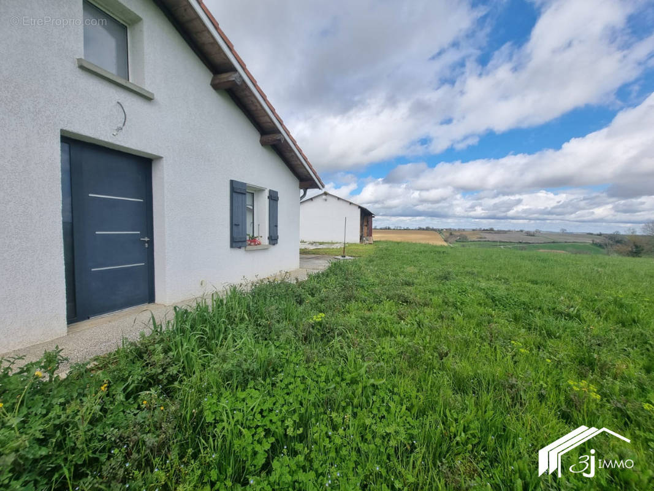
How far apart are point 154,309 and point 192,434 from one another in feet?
9.89

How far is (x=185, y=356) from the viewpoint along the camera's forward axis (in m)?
2.22

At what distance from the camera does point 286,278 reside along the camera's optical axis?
20.6 feet

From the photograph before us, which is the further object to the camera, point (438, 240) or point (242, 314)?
point (438, 240)

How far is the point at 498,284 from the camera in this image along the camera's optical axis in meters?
5.76

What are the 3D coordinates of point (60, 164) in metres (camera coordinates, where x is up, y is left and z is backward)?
(0.89, 2.96, -2.90)

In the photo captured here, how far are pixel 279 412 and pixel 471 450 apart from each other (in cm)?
117

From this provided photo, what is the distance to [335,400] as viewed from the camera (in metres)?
1.84

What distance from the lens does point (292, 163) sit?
7508mm

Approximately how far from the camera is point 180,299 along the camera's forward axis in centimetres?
441

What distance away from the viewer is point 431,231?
42000mm

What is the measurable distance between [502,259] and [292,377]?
12120 mm

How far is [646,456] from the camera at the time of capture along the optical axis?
1424 millimetres

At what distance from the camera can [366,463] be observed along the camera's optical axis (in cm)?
140

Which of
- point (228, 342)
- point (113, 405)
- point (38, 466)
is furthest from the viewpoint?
point (228, 342)

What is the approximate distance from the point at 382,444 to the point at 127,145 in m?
4.44

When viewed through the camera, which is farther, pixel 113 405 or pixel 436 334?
pixel 436 334

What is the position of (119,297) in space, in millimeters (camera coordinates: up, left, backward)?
(-749, 2961, -3729)

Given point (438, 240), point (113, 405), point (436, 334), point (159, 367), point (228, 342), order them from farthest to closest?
point (438, 240)
point (436, 334)
point (228, 342)
point (159, 367)
point (113, 405)

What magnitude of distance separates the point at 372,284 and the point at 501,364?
125 inches

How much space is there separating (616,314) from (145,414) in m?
5.65

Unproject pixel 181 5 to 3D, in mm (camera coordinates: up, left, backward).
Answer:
(3614, 2193, -3939)

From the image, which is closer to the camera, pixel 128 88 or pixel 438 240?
pixel 128 88
